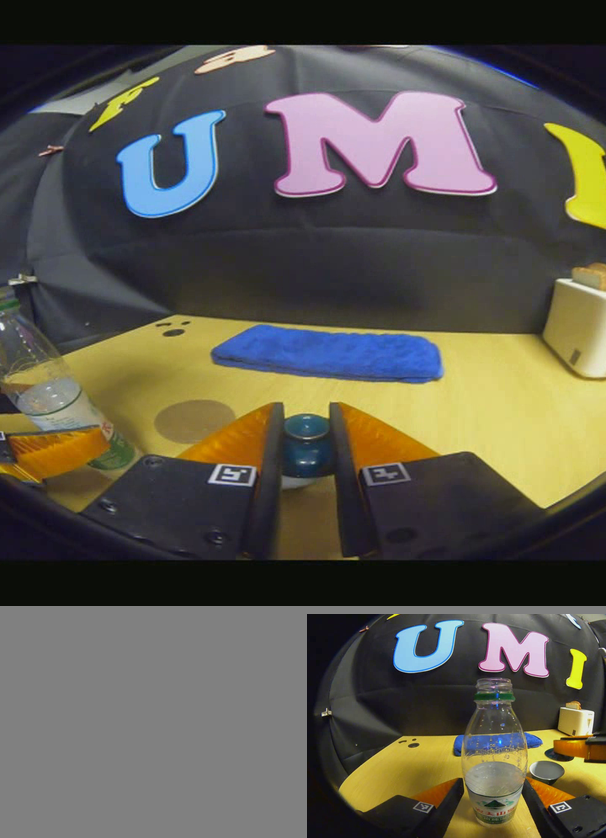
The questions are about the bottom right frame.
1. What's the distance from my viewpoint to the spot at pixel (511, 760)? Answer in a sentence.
It's 8.7 centimetres away.
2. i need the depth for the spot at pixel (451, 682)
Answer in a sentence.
That's 46.0 centimetres.
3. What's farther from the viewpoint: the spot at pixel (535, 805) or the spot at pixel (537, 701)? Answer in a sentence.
It would be the spot at pixel (537, 701).
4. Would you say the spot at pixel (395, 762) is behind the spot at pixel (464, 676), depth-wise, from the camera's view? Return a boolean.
False
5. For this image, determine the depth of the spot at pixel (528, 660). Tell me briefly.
39.3 centimetres from the camera.
